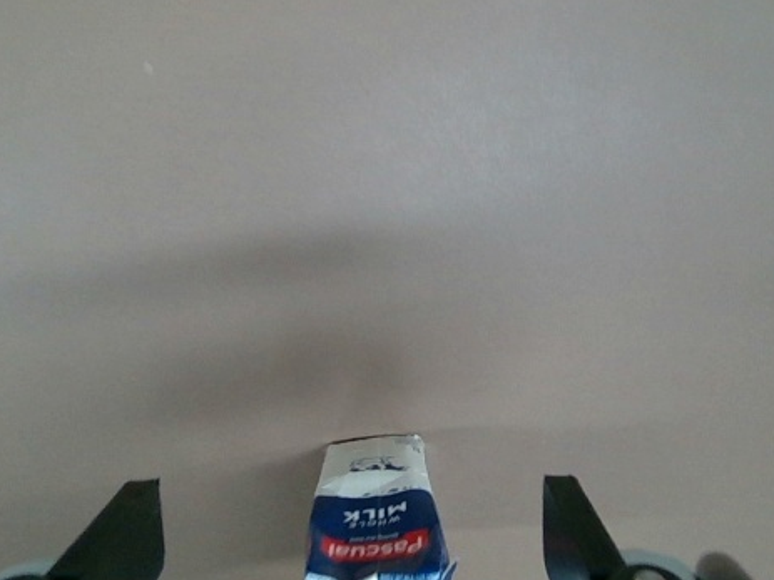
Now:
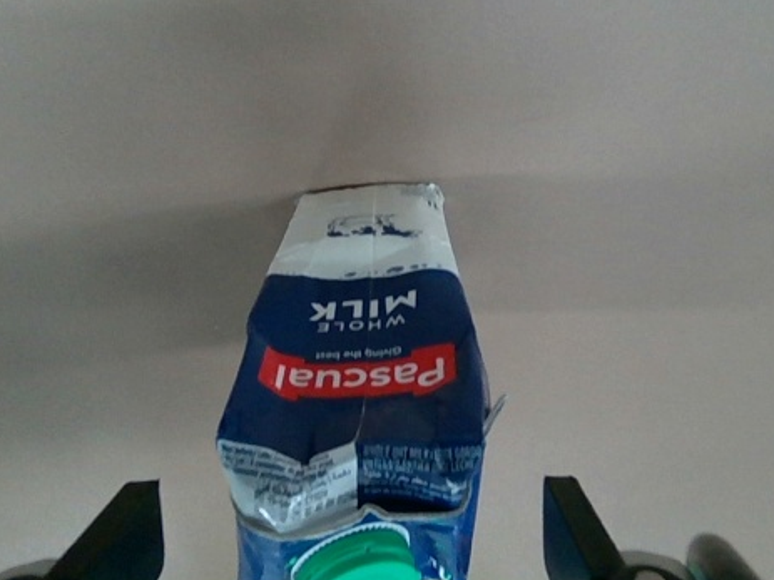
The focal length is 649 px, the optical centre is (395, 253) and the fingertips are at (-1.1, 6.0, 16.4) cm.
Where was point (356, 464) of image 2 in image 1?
out of view
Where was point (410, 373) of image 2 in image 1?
[403, 545]
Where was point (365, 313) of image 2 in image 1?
[376, 516]
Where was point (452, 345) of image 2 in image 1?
[426, 529]
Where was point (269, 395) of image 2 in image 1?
[327, 558]
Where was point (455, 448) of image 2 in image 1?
[427, 576]
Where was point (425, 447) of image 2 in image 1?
[412, 577]
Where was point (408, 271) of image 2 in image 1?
[401, 491]
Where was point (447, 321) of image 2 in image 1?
[424, 517]
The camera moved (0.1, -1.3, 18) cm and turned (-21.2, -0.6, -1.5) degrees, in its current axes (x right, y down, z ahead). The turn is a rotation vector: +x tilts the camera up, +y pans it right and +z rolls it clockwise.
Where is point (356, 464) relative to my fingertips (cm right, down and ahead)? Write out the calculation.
In image 1: out of view, so can't triangulate
Depth: about 15.1 cm
Right of the camera = (x - centre x) * depth / focal length = (356 - 395) * 15.1 / 649 = -0.9 cm
Down from the camera = (y - centre y) * depth / focal length = (464 - 253) * 15.1 / 649 = 4.9 cm
Offset = (right, down, depth) - fingertips = (-0.9, 4.9, 15.1) - (-1.1, 6.0, 16.4) = (0.2, -1.1, -1.3) cm
Between the fingers? maybe
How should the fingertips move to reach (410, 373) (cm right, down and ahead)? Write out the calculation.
In image 1: (403, 545)
Lens distortion: small
With the camera's turn undone = (403, 545) rotated by (21.2, 0.6, 1.5) degrees = (405, 288)
Disparity in y = 288 - 373 = -85 px
Pixels from centre = 288 - 253 = 35 px
Depth = (focal length * move down - pixels from centre * move ahead) / disparity = (649 * (-1.3) - 35 * 18) / (-85) = (-843.7 - 630) / (-85) = -1473.7 / (-85) = 17.3 cm
Right of the camera = (x - centre x) * depth / focal length = (410 - 395) * 17.3 / 649 = 0.4 cm
Down from the camera = (y - centre y) * depth / focal length = (373 - 253) * 17.3 / 649 = 3.2 cm
Offset = (right, down, depth) - fingertips = (0.4, 3.2, 17.3) - (-1.1, 6.0, 16.4) = (1.5, -2.8, 0.9) cm
Between the fingers? no
